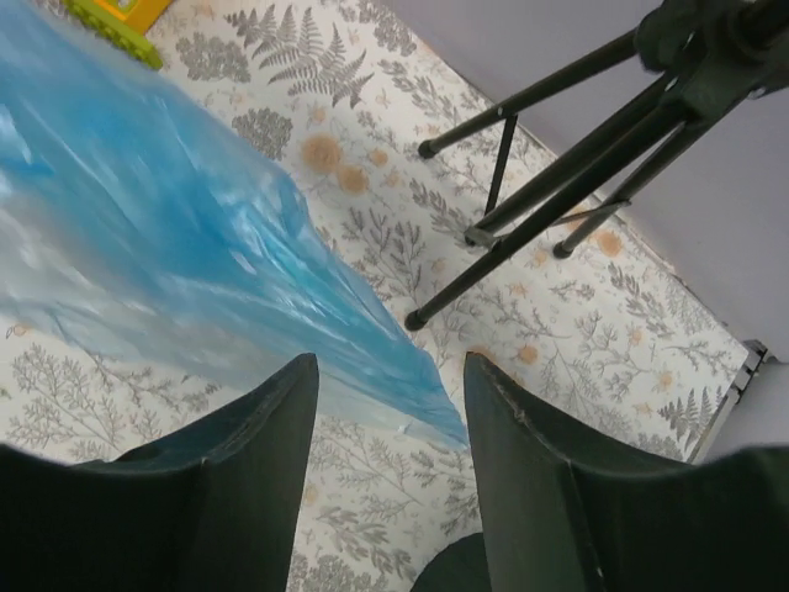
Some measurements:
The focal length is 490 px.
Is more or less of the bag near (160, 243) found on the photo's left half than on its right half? More.
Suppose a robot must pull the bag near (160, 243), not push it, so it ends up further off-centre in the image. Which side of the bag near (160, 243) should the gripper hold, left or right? Left.
